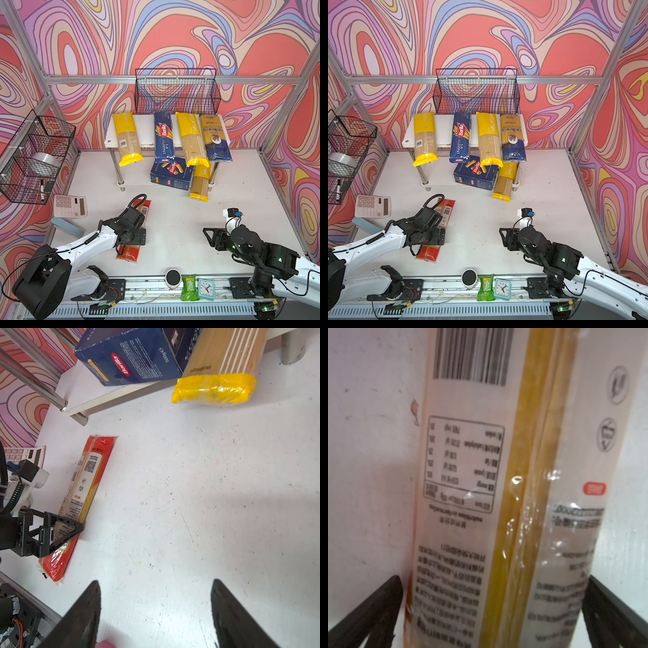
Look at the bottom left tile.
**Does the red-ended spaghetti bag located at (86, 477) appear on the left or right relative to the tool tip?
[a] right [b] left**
[b] left

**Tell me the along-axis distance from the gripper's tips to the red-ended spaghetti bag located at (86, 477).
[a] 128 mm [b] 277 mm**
[b] 277 mm

